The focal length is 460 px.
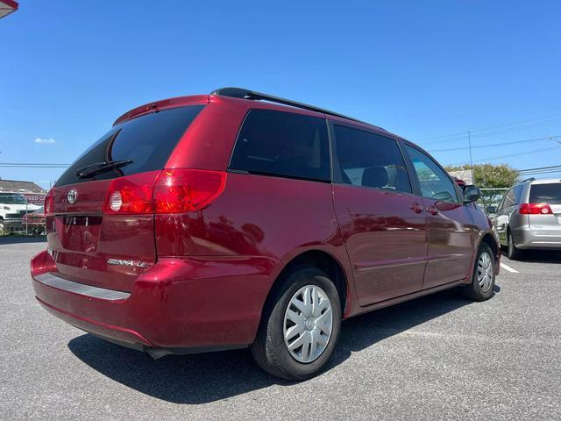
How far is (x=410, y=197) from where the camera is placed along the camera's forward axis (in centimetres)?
415

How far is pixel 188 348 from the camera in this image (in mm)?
2475

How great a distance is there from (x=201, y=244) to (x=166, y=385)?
1.12m

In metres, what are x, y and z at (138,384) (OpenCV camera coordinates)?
(-0.91, 1.12, 2.94)

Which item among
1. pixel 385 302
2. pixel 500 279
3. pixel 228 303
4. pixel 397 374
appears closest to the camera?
pixel 228 303

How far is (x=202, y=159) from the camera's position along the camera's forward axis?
101 inches

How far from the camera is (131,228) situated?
2506 mm

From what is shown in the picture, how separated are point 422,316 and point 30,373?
357cm

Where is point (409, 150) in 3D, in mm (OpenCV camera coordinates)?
(1291, -599, 4551)

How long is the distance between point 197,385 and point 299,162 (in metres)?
1.60

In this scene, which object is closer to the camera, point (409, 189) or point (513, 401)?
point (513, 401)

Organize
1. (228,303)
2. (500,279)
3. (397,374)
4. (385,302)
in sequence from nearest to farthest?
(228,303) → (397,374) → (385,302) → (500,279)

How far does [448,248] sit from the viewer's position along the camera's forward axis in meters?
4.62

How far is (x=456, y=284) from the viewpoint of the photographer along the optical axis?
4922mm

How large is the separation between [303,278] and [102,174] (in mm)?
1421

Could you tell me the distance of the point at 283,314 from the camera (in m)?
2.83

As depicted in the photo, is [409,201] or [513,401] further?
[409,201]

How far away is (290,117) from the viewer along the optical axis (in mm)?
3209

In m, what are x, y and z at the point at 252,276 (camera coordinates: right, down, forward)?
(-0.16, 0.38, 2.60)

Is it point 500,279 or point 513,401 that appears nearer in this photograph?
point 513,401

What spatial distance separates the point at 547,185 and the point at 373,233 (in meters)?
6.78

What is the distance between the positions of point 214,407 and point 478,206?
436 centimetres

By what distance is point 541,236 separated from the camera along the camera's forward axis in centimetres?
848
